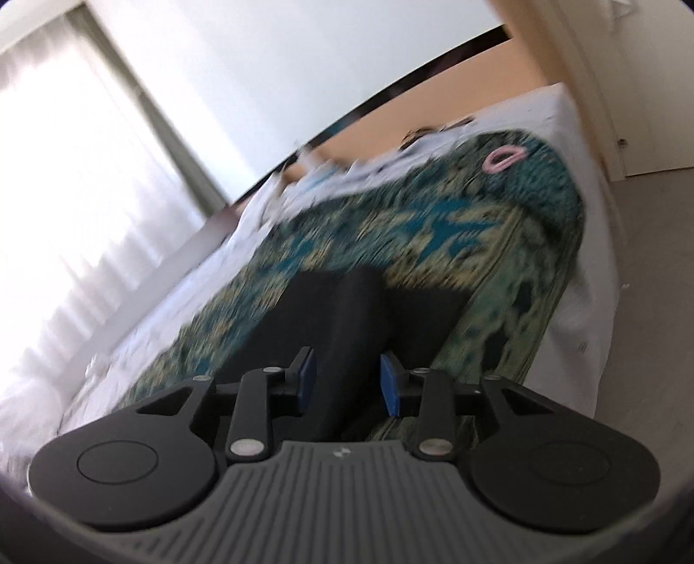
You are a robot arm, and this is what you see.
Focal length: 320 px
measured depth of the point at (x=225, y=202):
1.68m
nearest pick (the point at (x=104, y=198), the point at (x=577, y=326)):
the point at (x=577, y=326)
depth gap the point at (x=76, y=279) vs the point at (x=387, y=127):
0.55m
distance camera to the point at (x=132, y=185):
1.49m
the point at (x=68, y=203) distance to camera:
1.28m
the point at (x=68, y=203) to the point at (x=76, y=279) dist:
0.43m
